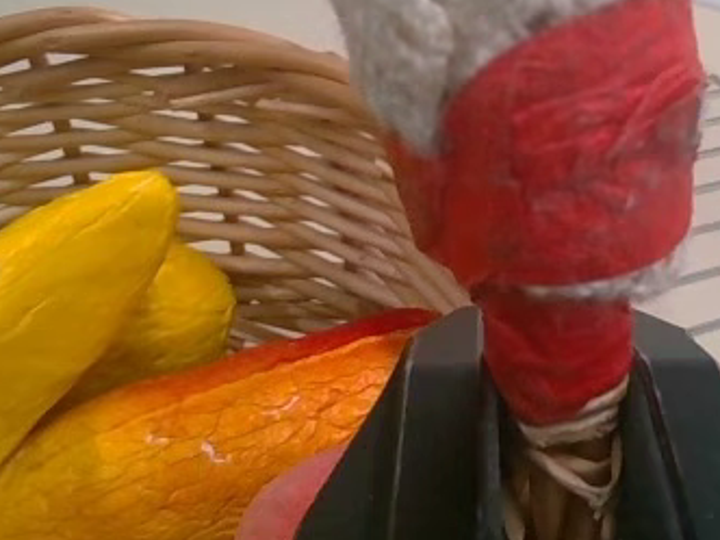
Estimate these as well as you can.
Q1. For the log: distance between the point at <270, 328> and the point at <85, 358>? Report lengths in inches. Leave out the unit.
A1. 2.6

Q2. I'd like the distance from the camera to the banana seen at <1, 335>. Report lengths in inches. Leave out the unit.
A2. 6.6

